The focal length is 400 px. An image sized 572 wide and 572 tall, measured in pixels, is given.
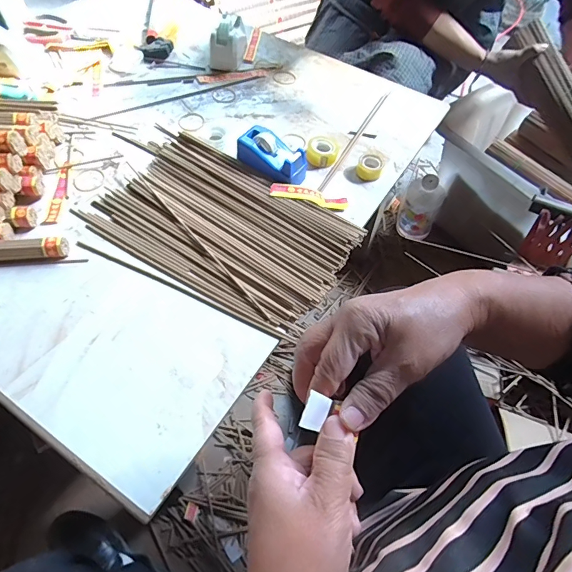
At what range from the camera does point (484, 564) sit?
7.37 inches

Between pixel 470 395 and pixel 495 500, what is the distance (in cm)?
25.6

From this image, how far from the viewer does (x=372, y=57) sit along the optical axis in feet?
2.575

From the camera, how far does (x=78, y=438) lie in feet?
1.248

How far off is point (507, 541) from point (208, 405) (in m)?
0.285

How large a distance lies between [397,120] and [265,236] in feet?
1.135

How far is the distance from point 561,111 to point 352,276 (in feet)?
1.780

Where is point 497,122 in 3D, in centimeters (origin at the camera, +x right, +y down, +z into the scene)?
(53.5, -41.3, 100.2)

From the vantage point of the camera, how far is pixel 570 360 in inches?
11.18

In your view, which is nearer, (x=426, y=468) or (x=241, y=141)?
(x=426, y=468)

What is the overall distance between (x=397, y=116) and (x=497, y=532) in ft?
2.128

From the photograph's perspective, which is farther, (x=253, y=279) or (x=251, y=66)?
(x=251, y=66)

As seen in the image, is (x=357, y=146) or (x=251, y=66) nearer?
(x=357, y=146)

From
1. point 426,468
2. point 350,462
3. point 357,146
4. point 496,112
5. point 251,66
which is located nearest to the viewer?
point 350,462

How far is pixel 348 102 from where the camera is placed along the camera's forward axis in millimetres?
701

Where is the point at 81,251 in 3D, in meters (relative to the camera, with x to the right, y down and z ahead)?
(-0.258, -0.043, 0.500)

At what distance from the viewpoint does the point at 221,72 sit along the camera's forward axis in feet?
2.435

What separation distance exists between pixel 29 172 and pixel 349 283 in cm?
71.4

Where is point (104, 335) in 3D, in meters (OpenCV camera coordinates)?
(-0.204, 0.055, 0.443)

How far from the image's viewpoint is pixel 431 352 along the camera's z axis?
0.233 m

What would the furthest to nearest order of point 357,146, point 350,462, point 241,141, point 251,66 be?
point 251,66
point 357,146
point 241,141
point 350,462

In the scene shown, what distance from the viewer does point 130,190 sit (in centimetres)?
54.6

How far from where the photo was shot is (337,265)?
0.503 metres
